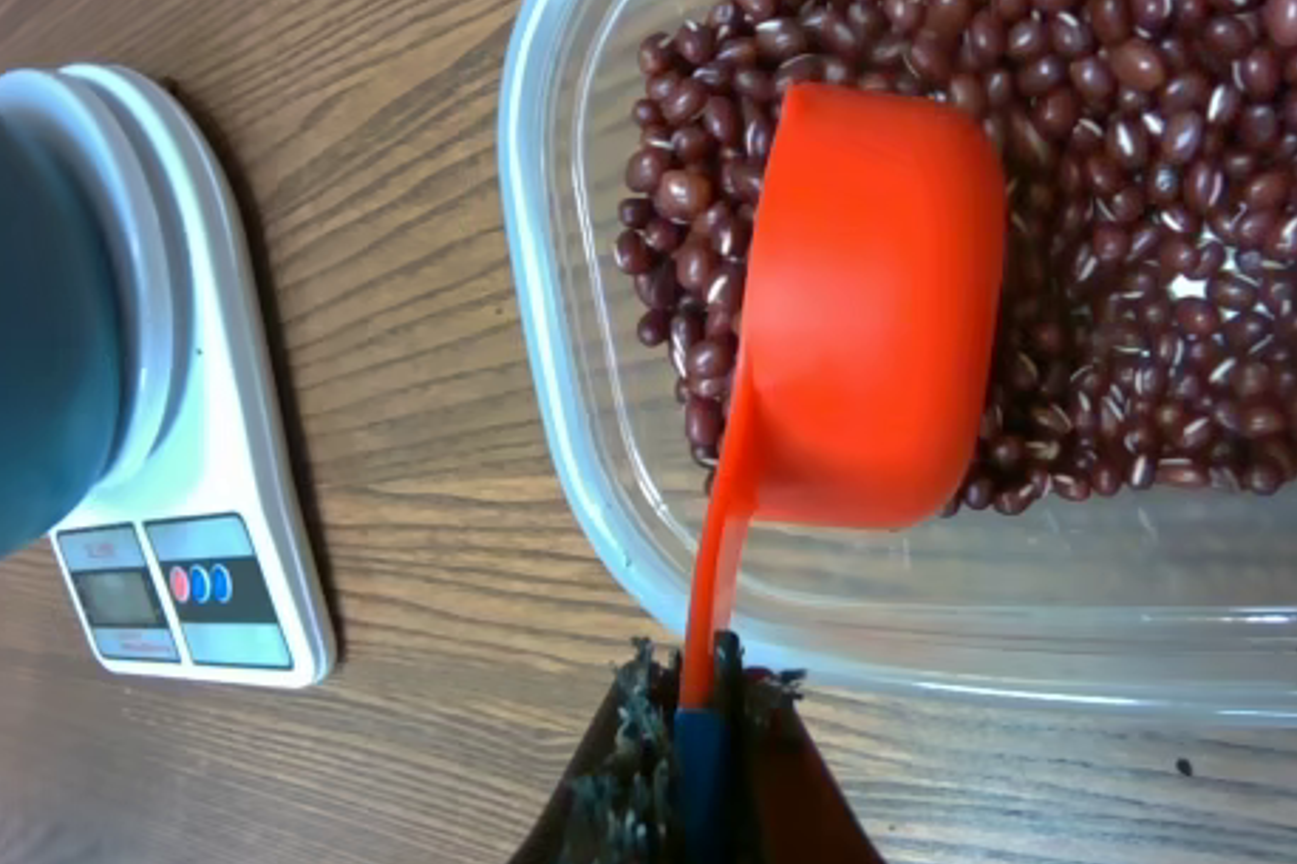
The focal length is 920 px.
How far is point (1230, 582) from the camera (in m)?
0.16
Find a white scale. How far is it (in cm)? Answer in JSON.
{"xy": [185, 562], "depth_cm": 31.5}
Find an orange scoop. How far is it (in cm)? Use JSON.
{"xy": [873, 284], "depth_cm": 11.0}
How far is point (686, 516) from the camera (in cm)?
14.6
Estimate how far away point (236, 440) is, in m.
0.28
